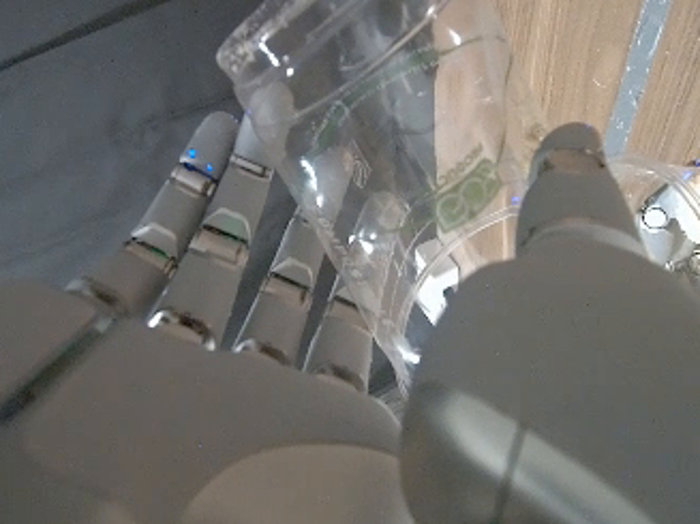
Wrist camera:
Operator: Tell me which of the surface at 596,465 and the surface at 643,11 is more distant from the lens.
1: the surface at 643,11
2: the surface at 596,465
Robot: 1
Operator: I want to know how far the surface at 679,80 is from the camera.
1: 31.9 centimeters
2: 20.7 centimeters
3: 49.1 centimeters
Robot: 1
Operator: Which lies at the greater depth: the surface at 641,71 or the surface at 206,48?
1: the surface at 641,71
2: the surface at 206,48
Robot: 2
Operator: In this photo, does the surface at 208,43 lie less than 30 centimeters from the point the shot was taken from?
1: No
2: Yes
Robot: 1
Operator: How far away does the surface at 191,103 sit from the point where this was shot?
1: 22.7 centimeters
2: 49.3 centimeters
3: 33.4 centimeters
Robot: 2
